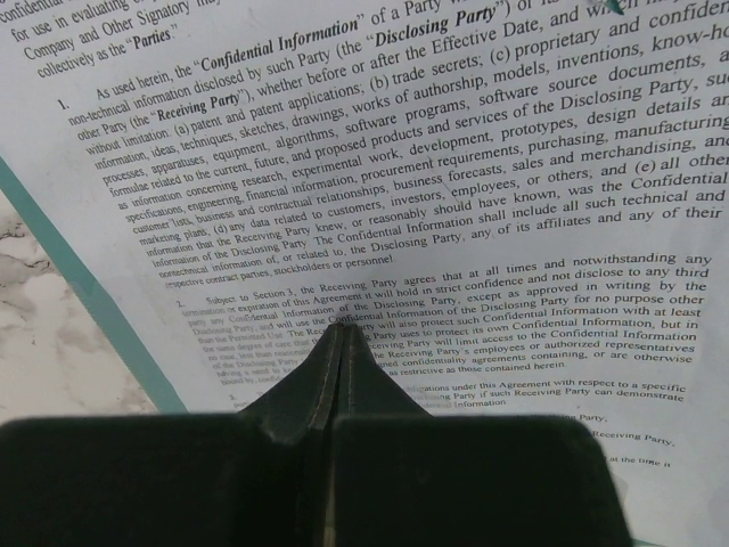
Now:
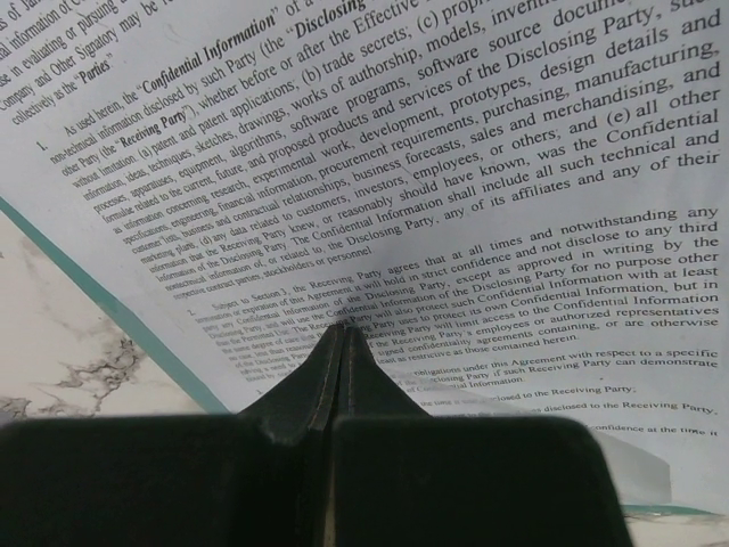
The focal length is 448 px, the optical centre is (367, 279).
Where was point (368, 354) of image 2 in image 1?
on the gripper
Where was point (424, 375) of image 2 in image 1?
hidden
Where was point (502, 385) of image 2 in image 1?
hidden
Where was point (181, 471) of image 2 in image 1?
on the gripper
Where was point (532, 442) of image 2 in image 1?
on the gripper
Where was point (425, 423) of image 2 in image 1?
on the gripper
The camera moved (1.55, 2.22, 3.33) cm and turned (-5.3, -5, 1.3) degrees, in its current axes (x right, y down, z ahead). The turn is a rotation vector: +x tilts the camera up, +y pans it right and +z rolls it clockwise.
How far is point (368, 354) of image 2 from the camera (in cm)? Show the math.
Match in image 1: it moves with the camera, so can't triangulate
Depth by eye ≈ 11.3 cm
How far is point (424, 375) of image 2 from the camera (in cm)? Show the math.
Match in image 1: hidden, so can't triangulate
Depth by eye ≈ 15.8 cm
